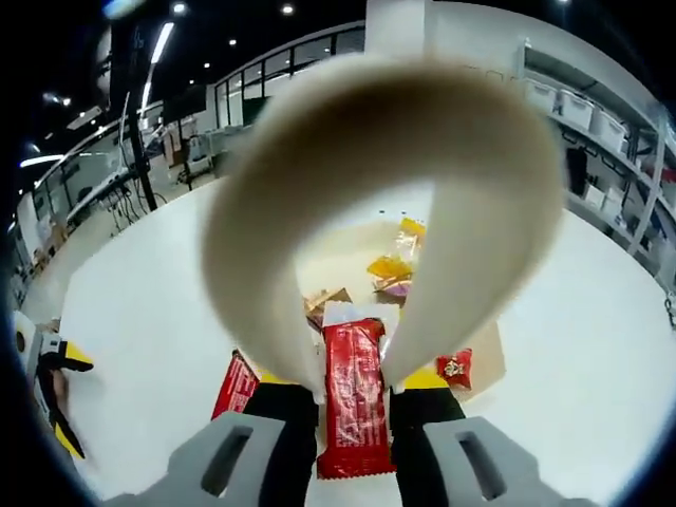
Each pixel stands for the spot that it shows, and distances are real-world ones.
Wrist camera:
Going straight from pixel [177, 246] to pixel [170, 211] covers 19.9 cm.
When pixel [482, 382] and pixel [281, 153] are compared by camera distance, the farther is pixel [482, 382].
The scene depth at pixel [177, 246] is 26.8 cm.
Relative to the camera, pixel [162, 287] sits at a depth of 20.2 cm.
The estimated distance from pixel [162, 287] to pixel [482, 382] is 33.4 cm.
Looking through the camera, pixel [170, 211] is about 37.3 cm away.
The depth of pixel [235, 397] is 11.3 cm.
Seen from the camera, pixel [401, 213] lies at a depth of 33.6 cm.
